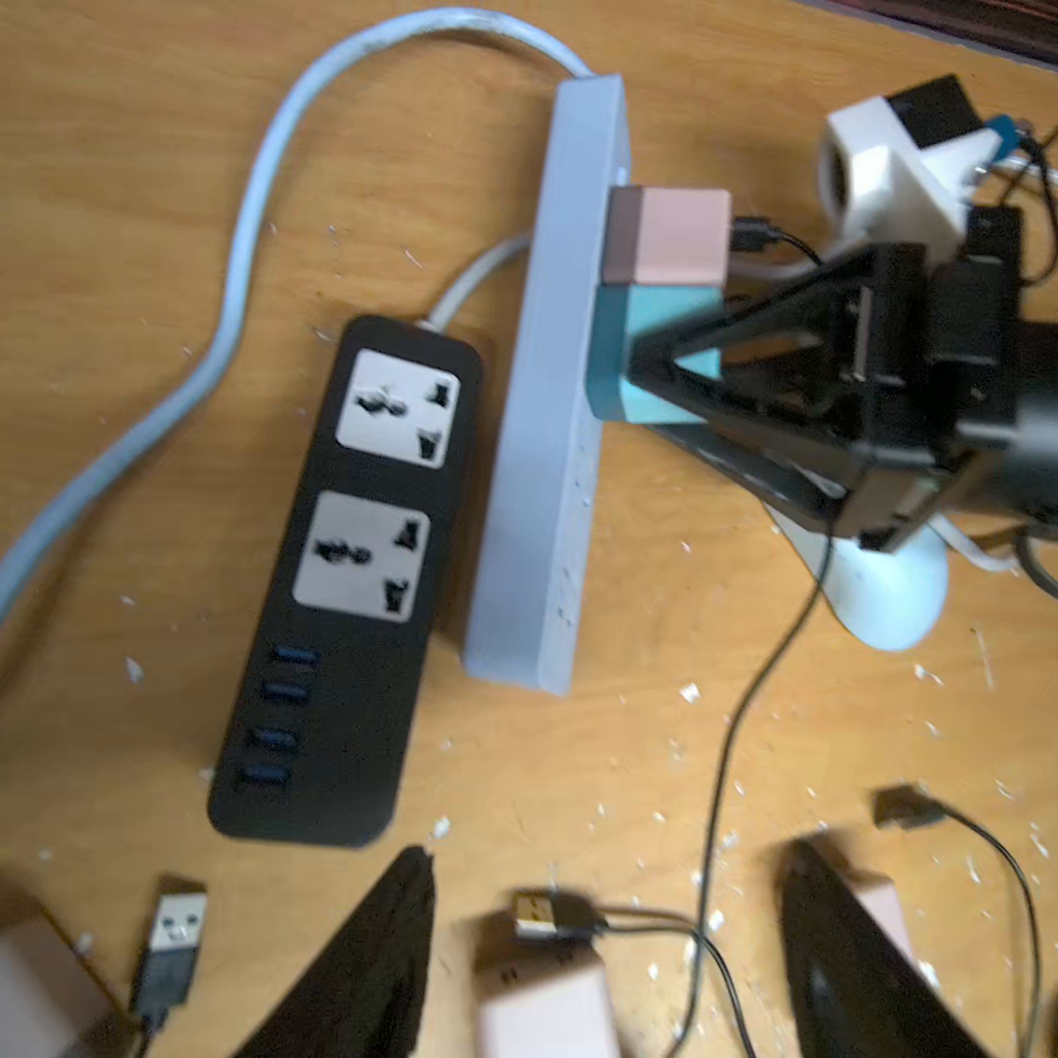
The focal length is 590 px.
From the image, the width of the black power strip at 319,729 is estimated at 47 millimeters.
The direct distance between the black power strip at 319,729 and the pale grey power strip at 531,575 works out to 73 millimeters.
